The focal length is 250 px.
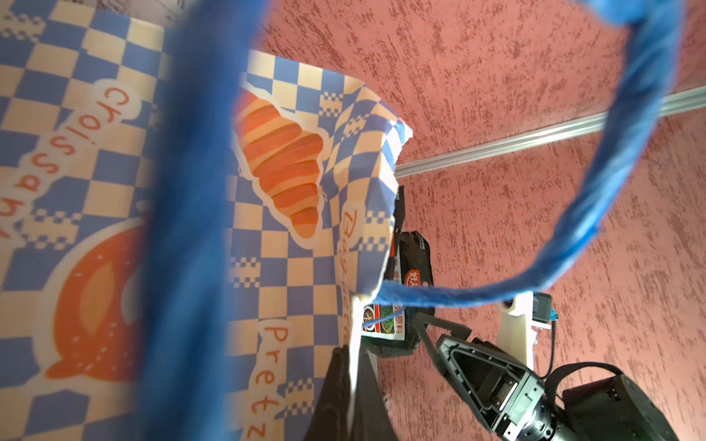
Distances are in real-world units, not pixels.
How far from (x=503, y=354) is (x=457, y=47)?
1.703ft

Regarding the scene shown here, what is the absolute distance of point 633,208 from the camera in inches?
25.66

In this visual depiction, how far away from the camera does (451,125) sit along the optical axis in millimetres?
736

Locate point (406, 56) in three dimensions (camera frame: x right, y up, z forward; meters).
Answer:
(0.118, 0.318, 0.517)

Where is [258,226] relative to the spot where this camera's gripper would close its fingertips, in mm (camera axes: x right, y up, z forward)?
(-51, 46, 41)

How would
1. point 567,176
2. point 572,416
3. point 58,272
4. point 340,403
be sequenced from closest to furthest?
point 340,403, point 58,272, point 572,416, point 567,176

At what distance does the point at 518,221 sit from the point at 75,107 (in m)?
0.919

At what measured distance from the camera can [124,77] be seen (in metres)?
0.132

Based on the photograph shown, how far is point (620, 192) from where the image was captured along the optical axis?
2.203 feet

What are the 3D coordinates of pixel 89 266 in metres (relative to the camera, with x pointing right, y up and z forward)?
(-0.113, -0.019, 0.107)

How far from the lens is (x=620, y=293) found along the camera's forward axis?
62.7cm

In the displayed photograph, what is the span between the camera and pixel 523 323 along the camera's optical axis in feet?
0.937

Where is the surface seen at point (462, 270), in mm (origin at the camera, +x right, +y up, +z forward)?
(365, -157, 805)

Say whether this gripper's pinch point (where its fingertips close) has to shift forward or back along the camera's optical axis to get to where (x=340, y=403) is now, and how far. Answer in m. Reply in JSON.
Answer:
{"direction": "back", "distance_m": 0.028}

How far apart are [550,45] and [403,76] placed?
0.289 meters

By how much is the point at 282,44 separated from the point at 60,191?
49.2 centimetres

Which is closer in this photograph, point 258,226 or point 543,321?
point 258,226

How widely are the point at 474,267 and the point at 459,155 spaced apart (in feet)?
1.184

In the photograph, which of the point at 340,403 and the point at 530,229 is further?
the point at 530,229

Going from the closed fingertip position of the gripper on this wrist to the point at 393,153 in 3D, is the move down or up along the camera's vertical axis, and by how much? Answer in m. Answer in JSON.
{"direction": "up", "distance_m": 0.078}

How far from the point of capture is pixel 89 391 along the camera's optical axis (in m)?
0.103

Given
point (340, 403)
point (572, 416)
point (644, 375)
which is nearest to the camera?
point (340, 403)

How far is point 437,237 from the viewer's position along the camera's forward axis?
86.2 cm

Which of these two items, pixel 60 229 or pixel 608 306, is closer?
pixel 60 229

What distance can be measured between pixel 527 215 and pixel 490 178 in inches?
6.07

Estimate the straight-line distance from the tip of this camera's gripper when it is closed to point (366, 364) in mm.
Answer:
15

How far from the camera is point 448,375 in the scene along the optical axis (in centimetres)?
27.4
